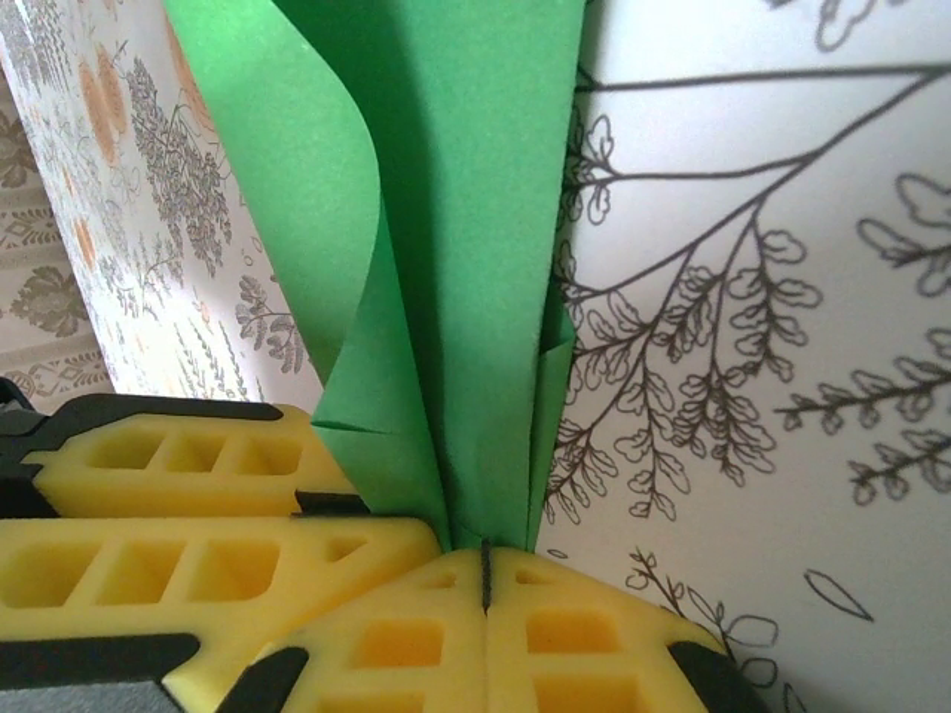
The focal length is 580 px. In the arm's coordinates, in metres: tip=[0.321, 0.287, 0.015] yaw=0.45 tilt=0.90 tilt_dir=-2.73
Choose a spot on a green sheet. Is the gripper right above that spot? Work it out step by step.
Green sheet: at (413, 285)
Going straight down, the gripper lands at: (501, 568)
Gap right in the image ≈ -0.005 m
Gap up in the image ≈ 0.049 m
Image right, in the arm's axes = (cos(yaw), sin(yaw)) = (cos(0.45), sin(0.45)) = (0.900, 0.435)
Image up, in the arm's axes = (-sin(yaw), cos(yaw)) = (-0.435, 0.900)
Move = gap right × image right + gap up × image up = -0.005 × (0.900, 0.435) + 0.049 × (-0.435, 0.900) = (-0.026, 0.042) m
New position = tip + move = (0.321, 0.287) + (-0.026, 0.042) = (0.295, 0.329) m
Length of the move = √((-0.026)² + 0.042²) = 0.049 m
Lined up (within 0.02 m)? 0.049 ≥ 0.02, so no
